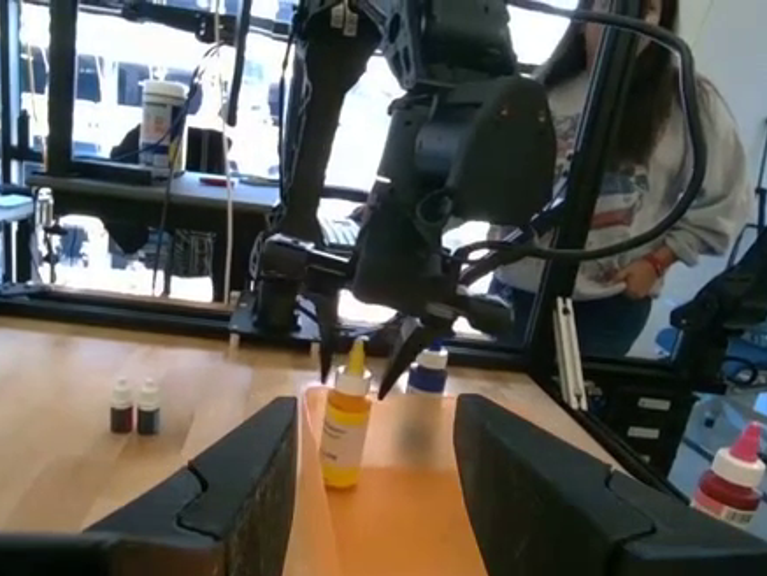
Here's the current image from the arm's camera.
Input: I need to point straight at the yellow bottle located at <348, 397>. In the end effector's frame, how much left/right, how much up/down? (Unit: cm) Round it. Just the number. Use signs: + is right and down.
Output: (2, 14)
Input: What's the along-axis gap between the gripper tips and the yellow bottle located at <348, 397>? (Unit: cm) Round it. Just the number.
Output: 29
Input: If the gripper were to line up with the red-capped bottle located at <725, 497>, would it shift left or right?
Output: right
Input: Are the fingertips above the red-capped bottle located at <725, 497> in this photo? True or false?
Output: True
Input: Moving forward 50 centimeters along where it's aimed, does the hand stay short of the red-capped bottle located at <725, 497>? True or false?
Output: False
